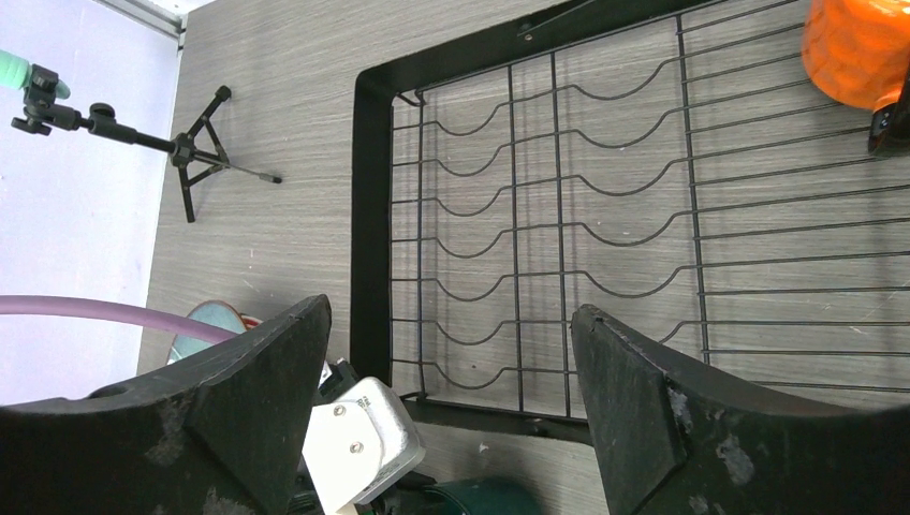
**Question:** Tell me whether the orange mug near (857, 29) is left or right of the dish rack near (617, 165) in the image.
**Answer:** Right

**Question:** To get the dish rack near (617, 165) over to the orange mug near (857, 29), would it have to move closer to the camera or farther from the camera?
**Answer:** Closer

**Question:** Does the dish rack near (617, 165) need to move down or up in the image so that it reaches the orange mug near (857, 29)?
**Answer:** Up

